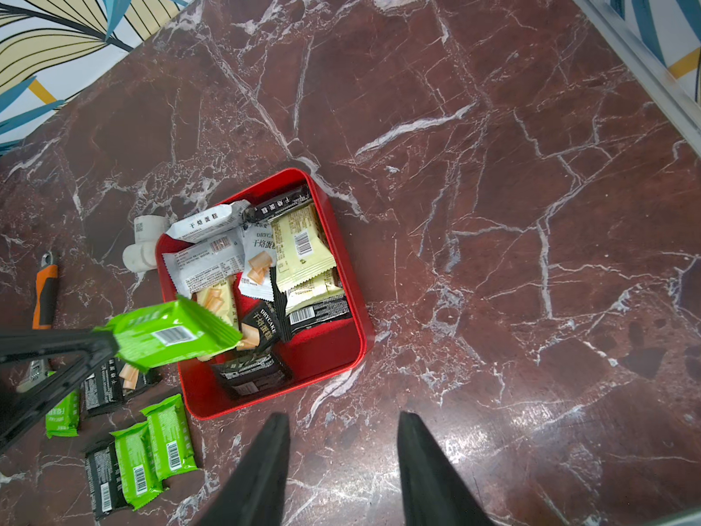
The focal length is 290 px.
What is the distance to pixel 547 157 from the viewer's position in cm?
28.7

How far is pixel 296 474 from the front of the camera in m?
0.309

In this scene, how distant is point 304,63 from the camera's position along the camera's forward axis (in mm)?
359

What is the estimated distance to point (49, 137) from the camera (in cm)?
45.3

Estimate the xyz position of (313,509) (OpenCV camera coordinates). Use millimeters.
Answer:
(-38, 232, 301)

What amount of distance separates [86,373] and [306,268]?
6.33 inches

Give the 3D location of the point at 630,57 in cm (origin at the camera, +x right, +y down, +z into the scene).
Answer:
(26.3, -18.0, 28.3)

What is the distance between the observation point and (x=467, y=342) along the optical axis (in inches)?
11.26

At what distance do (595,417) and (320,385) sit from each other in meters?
0.244

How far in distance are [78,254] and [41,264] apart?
0.060 m

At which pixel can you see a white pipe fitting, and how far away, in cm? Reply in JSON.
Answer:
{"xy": [142, 246], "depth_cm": 34.4}

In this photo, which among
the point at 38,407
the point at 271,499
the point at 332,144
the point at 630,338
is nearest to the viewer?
the point at 271,499

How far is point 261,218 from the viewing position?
28.1cm

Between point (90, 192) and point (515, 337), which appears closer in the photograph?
point (515, 337)

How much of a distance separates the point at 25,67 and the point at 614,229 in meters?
0.765

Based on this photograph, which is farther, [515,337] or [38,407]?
[515,337]

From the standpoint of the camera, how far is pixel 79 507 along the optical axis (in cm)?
36.6

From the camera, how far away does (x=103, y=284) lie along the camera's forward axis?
0.396 m

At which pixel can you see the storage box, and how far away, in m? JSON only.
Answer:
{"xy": [314, 357], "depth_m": 0.312}
